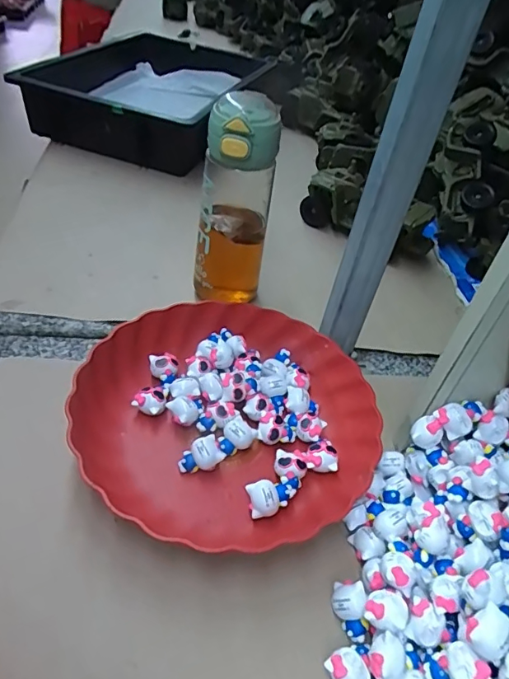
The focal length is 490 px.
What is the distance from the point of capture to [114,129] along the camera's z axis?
0.832 meters

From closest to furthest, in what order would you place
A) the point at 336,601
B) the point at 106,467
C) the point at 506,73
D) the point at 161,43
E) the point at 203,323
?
the point at 336,601 → the point at 106,467 → the point at 203,323 → the point at 506,73 → the point at 161,43

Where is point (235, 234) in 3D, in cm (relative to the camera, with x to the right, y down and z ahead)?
(-2.0, -10.7, 49.8)

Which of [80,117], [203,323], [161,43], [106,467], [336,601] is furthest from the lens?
[161,43]

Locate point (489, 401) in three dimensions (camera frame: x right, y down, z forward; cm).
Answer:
(18.5, 4.9, 38.4)

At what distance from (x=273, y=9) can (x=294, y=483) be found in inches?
70.15

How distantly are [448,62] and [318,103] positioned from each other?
78.0 cm

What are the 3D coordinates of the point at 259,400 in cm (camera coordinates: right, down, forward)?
(0.4, 5.5, 43.5)

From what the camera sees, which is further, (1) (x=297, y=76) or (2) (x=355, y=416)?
(1) (x=297, y=76)

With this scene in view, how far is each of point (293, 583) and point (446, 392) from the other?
0.182 m

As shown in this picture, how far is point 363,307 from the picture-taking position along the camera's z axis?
455mm

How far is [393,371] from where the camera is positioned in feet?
1.736

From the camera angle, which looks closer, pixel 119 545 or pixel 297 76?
pixel 119 545

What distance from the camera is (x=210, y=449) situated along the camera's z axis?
15.30 inches

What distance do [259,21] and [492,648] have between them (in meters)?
1.881

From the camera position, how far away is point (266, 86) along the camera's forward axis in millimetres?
1045

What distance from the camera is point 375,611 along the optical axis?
30.1 centimetres

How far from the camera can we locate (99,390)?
416 millimetres

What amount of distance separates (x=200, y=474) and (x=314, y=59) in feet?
3.833

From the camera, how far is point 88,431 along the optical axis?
0.389 metres

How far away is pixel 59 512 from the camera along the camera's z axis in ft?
1.163

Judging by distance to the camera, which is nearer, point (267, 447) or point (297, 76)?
point (267, 447)

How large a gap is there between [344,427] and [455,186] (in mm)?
448
